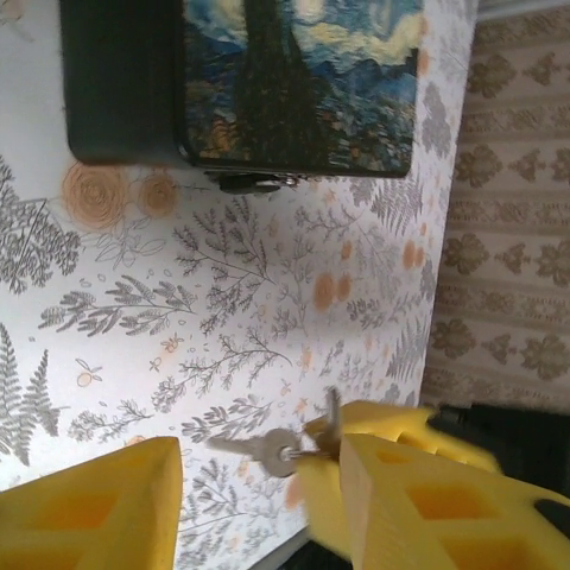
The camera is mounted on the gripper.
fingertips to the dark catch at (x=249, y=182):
0.22 m
